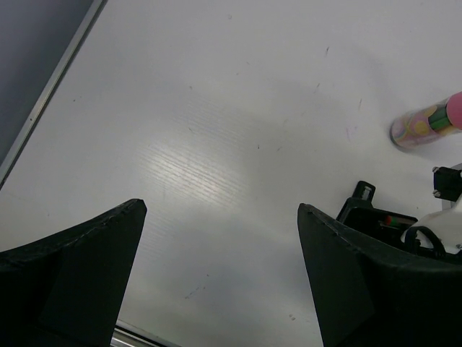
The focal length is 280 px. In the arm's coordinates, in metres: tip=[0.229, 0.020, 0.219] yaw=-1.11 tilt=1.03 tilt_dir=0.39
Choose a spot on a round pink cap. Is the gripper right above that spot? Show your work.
Round pink cap: at (455, 103)
Going straight down, the gripper lands at: (207, 213)
Gap right in the image ≈ 0.245 m
Gap up in the image ≈ 0.112 m
Image right, in the arm's axes = (cos(yaw), sin(yaw)) = (cos(-1.11), sin(-1.11)) = (0.445, -0.896)
Image up, in the arm's axes = (-sin(yaw), cos(yaw)) = (0.896, 0.445)
Move = gap right × image right + gap up × image up = 0.245 × (0.445, -0.896) + 0.112 × (0.896, 0.445) = (0.209, -0.170) m
Target = tip + move = (0.229, 0.020) + (0.209, -0.170) = (0.438, -0.150) m
Distance to move = √(0.209² + (-0.170)²) = 0.269 m
Lined up (within 0.02 m)? 0.269 ≥ 0.02, so no
